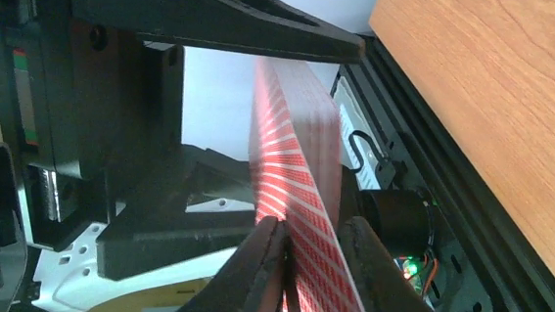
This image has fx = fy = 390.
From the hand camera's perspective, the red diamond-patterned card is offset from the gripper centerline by 3.2cm up.
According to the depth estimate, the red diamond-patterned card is 7.8cm from the camera.
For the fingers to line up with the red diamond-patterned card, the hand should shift 0.5cm to the left.
